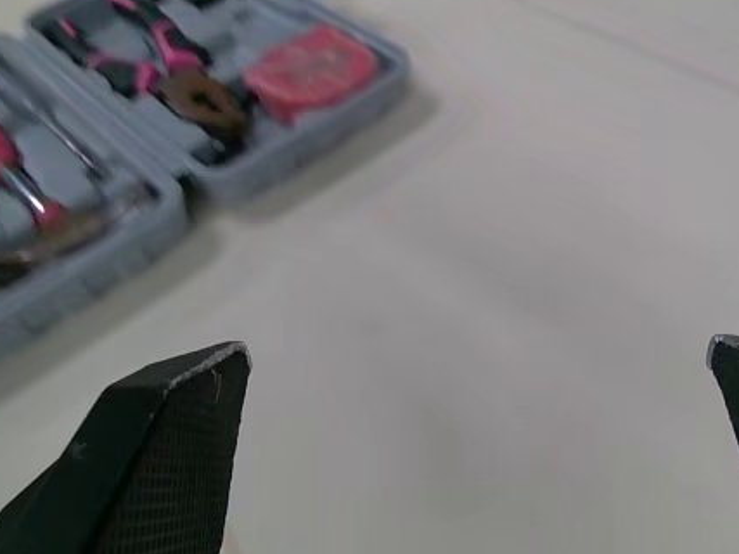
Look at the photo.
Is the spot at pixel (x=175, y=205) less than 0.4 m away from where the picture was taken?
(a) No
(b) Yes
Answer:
(b)
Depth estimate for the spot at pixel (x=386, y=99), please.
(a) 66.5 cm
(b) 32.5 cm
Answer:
(b)
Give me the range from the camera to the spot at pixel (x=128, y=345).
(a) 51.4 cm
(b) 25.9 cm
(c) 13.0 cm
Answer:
(b)
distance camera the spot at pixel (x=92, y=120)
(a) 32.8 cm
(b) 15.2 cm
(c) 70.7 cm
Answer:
(a)
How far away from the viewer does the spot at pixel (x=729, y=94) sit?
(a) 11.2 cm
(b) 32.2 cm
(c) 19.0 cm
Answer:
(b)
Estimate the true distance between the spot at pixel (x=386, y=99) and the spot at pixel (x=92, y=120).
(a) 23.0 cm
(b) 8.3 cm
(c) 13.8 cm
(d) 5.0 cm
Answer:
(c)
